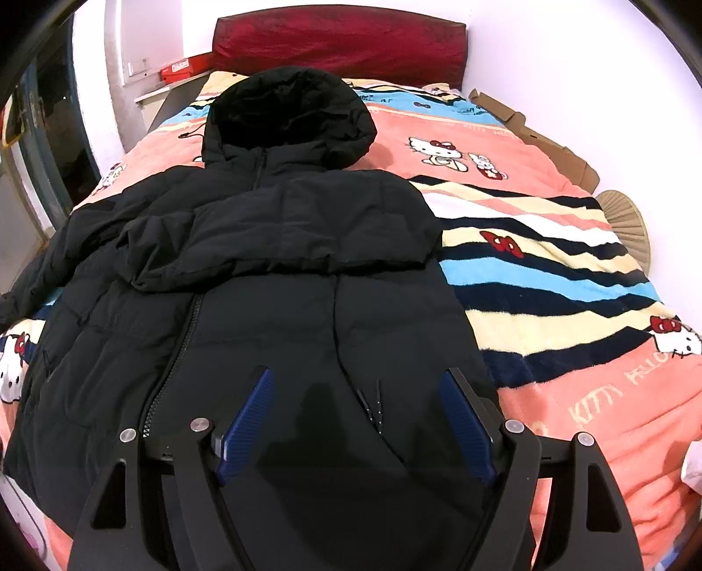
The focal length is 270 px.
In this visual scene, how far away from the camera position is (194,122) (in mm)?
727

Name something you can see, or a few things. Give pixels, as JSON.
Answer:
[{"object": "shelf", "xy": [152, 95]}, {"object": "red box", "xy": [180, 68]}]

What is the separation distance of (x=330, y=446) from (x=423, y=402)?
67mm

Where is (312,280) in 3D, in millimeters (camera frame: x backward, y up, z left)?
(-240, 16, 40)

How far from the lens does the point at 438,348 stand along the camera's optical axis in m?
0.200

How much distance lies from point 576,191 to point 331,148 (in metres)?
0.616

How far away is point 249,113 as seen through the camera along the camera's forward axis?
0.388 metres

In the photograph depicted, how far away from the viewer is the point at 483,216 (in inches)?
15.97

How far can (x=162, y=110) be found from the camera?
0.874 m

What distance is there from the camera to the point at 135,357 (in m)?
0.162

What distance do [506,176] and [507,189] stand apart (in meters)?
0.082

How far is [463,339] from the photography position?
0.681ft

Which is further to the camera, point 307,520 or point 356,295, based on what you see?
point 356,295

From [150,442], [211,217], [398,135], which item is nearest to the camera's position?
[150,442]

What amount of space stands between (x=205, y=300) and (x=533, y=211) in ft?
1.831

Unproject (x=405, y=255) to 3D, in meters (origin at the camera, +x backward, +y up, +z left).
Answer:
(-0.263, 0.042, -0.048)

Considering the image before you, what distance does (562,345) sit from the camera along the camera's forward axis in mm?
240

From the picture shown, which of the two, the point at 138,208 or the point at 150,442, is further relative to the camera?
the point at 138,208
